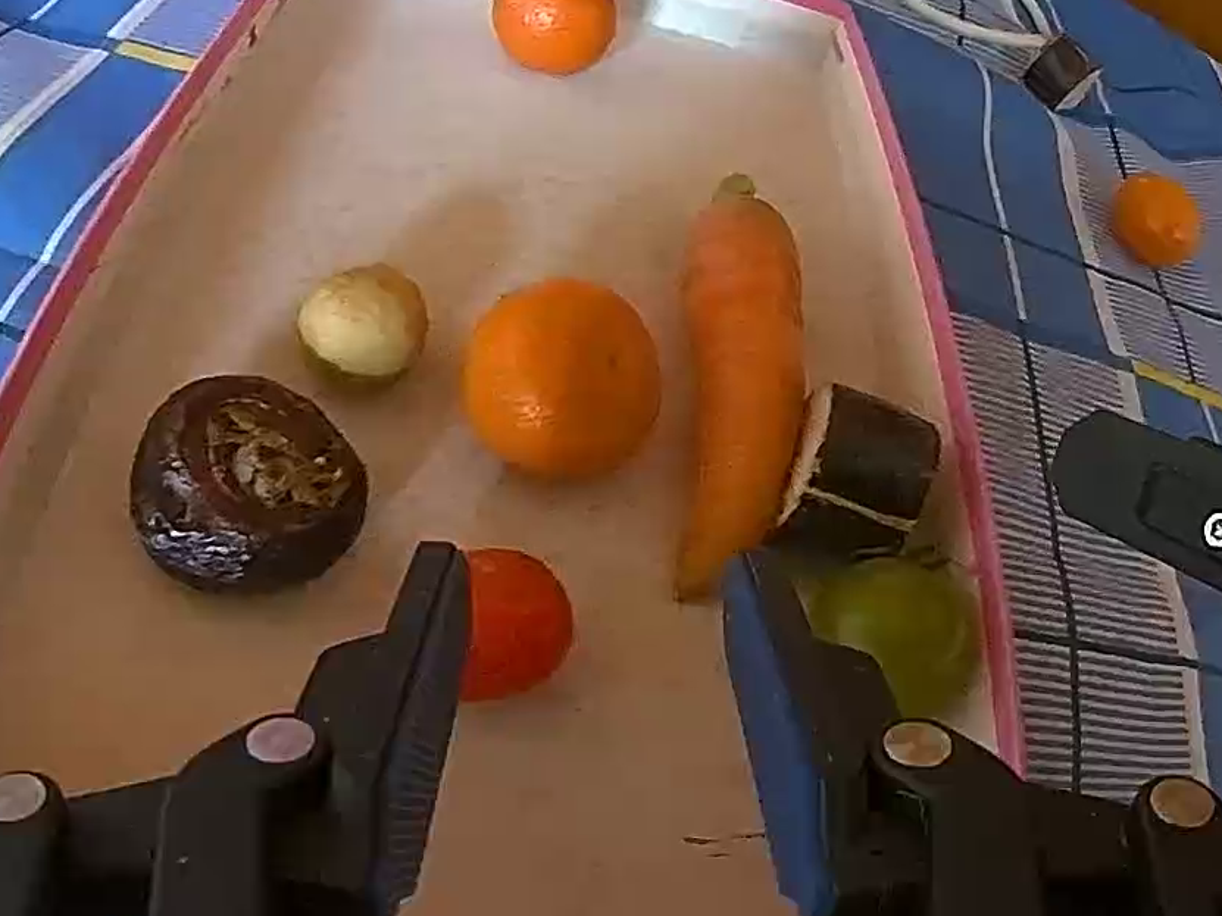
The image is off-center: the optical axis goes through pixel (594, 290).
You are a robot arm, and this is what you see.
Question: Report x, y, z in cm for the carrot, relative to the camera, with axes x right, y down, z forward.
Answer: (3.2, 0.5, 18.9)

